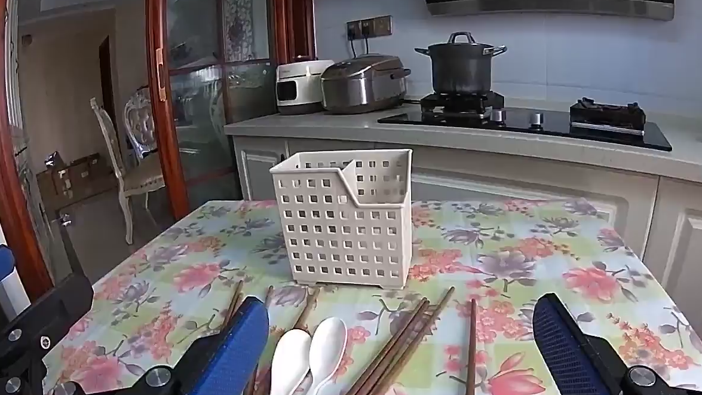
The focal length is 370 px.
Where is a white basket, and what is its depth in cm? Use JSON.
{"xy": [344, 204], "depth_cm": 39.3}
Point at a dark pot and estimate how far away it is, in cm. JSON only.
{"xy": [460, 64], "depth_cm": 103.9}
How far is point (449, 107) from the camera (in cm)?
110.0
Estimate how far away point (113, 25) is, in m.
3.472
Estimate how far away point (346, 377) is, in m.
0.300
